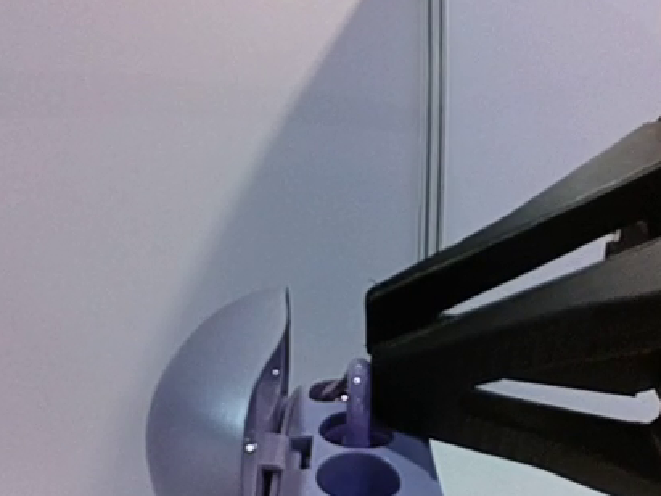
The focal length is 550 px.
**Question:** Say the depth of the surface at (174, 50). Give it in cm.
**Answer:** 55.5 cm from the camera.

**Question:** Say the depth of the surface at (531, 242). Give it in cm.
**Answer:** 9.6 cm from the camera.

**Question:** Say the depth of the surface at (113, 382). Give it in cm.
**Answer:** 54.1 cm from the camera.

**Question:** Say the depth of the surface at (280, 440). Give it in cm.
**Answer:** 8.1 cm from the camera.

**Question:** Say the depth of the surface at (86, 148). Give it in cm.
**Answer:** 49.7 cm from the camera.

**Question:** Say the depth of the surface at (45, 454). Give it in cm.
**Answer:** 48.4 cm from the camera.

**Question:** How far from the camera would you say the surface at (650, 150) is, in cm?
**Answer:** It's roughly 9.5 cm from the lens.

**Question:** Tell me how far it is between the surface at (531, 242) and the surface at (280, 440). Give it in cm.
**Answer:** Roughly 5.6 cm in a straight line.

